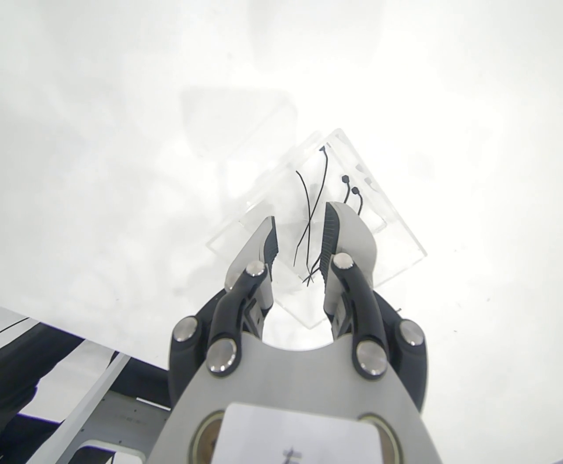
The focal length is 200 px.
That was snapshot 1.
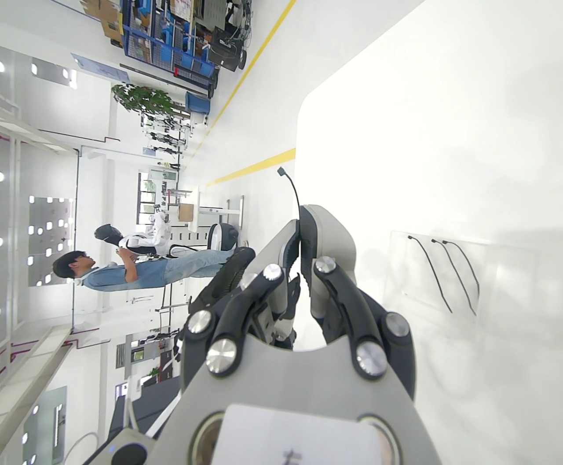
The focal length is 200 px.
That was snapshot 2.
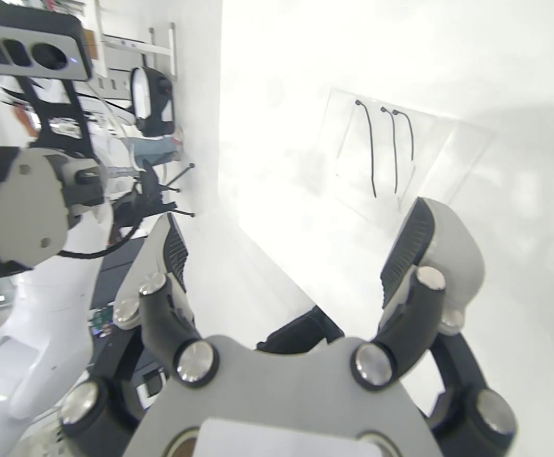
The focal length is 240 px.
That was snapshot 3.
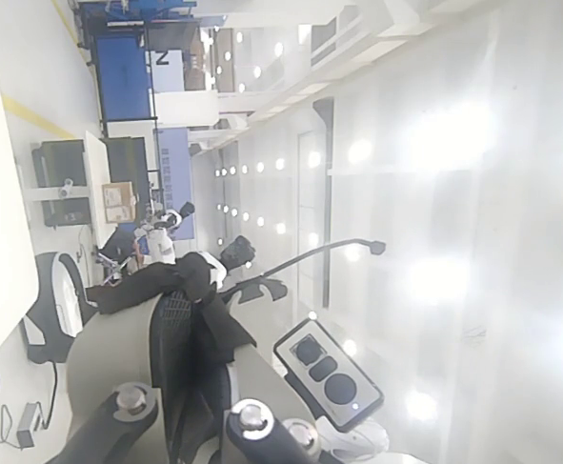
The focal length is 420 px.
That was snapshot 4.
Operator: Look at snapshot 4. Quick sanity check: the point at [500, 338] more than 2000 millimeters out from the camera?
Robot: Yep.
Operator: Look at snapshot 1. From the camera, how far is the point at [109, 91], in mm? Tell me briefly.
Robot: 113 millimeters or so.
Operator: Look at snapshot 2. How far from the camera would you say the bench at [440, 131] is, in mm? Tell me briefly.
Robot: Depth: 237 millimeters.
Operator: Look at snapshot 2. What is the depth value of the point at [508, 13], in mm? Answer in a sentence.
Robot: It's about 191 millimeters away.
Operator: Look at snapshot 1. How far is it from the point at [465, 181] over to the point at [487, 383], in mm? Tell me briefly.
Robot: 279 millimeters
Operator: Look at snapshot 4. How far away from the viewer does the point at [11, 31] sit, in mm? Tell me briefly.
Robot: Approximately 3000 millimeters.
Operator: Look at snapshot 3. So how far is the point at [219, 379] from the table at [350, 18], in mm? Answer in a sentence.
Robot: My estimate is 268 millimeters.
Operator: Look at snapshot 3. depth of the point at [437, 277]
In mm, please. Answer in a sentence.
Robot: It's roughly 71 millimeters from the lens.
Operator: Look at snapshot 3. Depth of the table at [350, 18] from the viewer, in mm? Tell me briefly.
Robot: Roughly 183 millimeters.
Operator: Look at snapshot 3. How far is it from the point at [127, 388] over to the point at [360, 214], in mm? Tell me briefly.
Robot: Roughly 215 millimeters.
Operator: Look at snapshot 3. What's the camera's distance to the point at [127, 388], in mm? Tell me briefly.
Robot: 73 millimeters from the camera.
